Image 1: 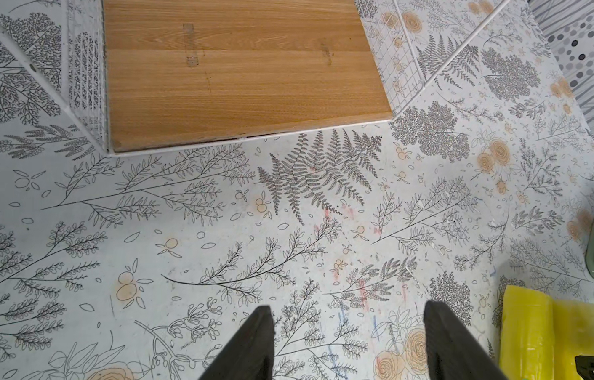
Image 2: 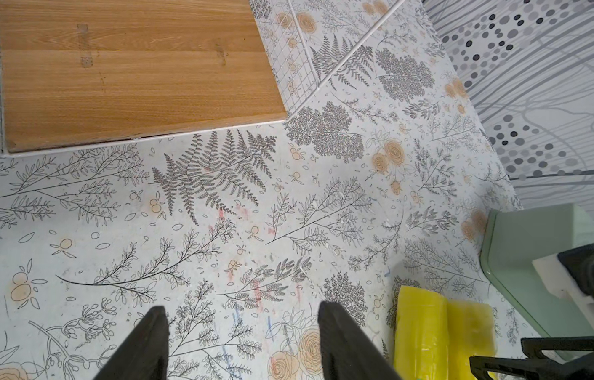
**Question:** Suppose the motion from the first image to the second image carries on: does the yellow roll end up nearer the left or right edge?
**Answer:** left

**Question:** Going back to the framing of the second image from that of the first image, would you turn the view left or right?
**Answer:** right

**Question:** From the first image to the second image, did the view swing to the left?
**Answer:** no

